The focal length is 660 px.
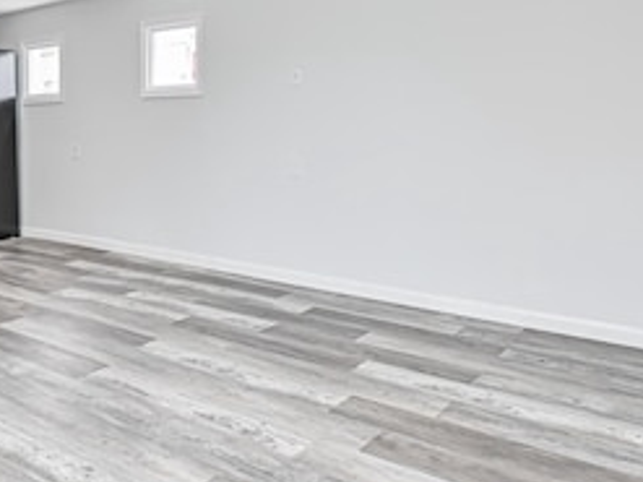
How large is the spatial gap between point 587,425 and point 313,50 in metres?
2.61

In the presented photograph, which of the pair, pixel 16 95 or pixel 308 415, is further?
pixel 16 95

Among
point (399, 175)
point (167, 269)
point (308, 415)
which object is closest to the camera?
point (308, 415)

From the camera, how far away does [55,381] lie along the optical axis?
2.85m

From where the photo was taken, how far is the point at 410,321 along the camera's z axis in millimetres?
3797

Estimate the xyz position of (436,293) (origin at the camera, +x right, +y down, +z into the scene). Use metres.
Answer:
(0.63, 0.25, 3.99)

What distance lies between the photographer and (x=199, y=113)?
4.80m

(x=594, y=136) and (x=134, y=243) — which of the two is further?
(x=134, y=243)

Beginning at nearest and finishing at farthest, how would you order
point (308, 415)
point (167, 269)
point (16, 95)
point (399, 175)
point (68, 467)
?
point (68, 467) < point (308, 415) < point (399, 175) < point (167, 269) < point (16, 95)

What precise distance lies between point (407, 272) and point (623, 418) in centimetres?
154

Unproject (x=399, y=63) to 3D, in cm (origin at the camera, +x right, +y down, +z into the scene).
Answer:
(45, -107, 385)

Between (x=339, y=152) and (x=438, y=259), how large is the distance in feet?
2.90

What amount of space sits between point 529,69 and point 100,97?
3618mm

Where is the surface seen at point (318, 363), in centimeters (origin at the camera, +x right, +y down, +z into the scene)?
(-4, 52, 316)

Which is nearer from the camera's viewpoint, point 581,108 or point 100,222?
point 581,108

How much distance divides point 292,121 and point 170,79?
51.2 inches

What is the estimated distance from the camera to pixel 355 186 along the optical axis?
4161mm

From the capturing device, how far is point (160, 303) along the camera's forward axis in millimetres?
4032

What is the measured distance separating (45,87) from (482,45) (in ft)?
14.1

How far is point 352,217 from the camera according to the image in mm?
4213

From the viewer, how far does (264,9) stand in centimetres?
434

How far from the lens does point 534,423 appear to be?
2664 mm

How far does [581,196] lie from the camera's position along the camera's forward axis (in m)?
3.47
